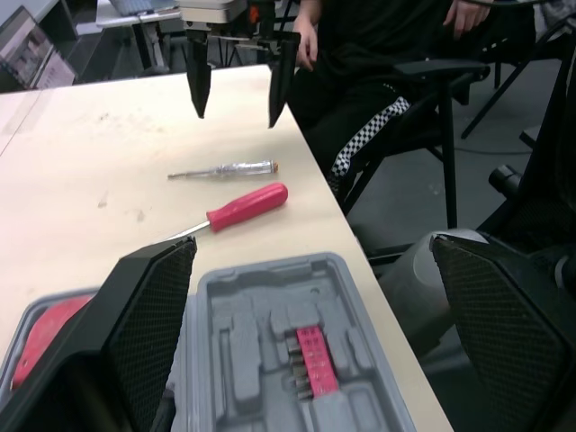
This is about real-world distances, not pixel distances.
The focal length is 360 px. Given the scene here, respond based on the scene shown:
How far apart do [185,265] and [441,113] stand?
3.253 feet

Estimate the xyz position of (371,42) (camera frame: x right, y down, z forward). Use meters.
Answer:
(0.213, -0.442, 0.906)

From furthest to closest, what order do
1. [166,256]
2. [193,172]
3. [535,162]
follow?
[535,162] → [193,172] → [166,256]

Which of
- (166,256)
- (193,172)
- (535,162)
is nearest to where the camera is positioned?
(166,256)

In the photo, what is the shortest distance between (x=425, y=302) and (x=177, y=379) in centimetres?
27.5

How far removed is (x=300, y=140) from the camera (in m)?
0.461

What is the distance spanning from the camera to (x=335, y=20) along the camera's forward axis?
36.23 inches

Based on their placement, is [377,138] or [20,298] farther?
[377,138]

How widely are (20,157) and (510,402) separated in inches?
22.62

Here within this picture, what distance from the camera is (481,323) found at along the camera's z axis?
0.253ft

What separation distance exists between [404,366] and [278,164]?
261mm

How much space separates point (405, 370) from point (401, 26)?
2.916 ft

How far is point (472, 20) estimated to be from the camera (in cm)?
84.0

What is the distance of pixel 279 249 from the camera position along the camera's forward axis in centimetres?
32.7

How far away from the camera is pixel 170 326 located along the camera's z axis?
8.1cm

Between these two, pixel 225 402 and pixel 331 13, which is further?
pixel 331 13

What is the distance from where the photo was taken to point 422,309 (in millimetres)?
393

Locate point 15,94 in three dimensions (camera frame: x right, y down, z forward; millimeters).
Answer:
(-484, -215, 631)

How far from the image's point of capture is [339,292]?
0.904 feet

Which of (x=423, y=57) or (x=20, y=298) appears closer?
(x=20, y=298)

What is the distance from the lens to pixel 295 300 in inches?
10.66

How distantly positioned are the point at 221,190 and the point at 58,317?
0.196 m

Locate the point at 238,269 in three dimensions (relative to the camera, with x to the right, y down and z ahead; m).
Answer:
(-0.039, 0.042, 0.282)
